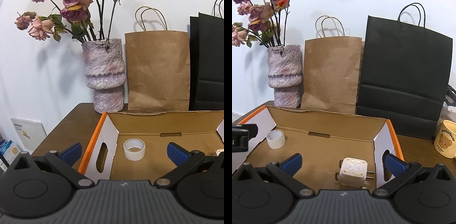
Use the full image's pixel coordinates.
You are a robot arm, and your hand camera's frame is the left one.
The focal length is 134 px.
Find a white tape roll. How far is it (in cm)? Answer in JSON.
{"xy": [134, 152], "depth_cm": 25.2}
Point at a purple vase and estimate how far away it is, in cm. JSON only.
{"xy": [105, 79], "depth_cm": 37.0}
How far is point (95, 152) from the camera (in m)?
0.211
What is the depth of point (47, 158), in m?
0.078
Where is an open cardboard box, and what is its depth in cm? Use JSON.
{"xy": [170, 120], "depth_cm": 30.6}
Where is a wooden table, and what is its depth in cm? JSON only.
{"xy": [68, 130], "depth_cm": 36.8}
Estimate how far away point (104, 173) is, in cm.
21.1
